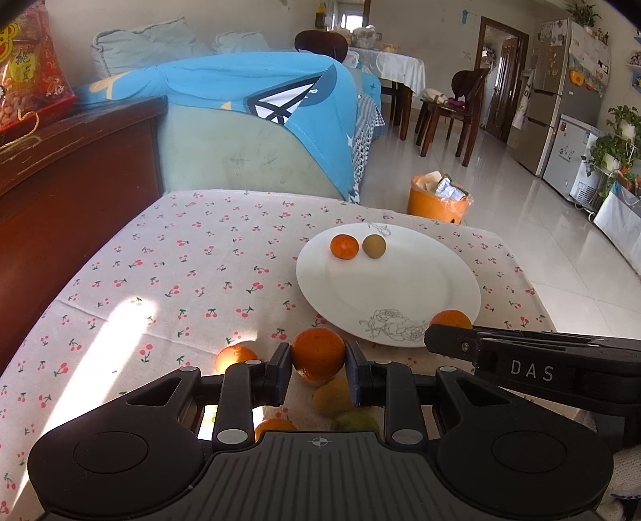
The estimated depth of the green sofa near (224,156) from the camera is 42.6 centimetres.
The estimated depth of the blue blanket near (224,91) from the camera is 35.9 centimetres.
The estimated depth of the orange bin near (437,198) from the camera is 76.9 centimetres.
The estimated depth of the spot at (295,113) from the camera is 37.3 centimetres.
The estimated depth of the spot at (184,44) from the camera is 66.1 centimetres.
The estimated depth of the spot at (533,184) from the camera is 210.2 centimetres.
